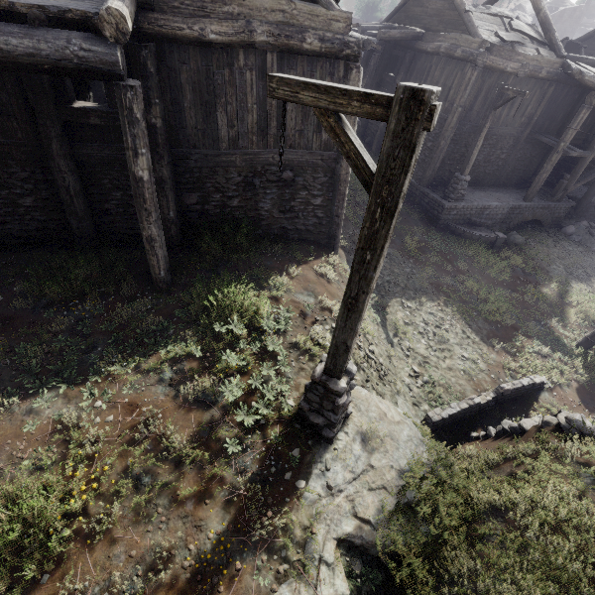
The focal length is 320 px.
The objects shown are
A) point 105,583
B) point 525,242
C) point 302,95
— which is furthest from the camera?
point 525,242

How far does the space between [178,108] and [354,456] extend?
8133 mm

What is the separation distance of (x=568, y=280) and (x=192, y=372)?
56.3 feet

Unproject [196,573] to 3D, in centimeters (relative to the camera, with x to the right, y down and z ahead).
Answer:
(-117, 322, 368)

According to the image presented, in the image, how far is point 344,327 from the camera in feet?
13.2

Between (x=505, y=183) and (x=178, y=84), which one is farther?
(x=505, y=183)

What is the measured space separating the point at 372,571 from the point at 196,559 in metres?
2.35

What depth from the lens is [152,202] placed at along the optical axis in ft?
20.6

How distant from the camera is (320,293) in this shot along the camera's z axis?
8.36 metres

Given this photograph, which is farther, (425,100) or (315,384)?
(315,384)

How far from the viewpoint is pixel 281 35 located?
270 inches

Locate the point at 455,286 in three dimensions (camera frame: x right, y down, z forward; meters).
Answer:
(6.46, -0.46, 12.94)

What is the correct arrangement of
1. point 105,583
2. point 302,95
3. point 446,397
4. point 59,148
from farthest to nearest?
point 446,397, point 59,148, point 105,583, point 302,95

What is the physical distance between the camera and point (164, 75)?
693cm

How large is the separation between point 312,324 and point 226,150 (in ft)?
16.2

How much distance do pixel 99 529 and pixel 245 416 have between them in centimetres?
217

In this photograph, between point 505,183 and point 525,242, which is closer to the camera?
point 525,242

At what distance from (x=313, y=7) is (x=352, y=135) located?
6.10 metres

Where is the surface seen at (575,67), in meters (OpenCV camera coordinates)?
(12.64, -10.43, 14.45)

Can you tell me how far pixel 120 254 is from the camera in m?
8.02

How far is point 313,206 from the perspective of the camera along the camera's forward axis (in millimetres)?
9611

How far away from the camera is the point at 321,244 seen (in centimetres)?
1038

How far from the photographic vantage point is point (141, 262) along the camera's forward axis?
26.8 feet
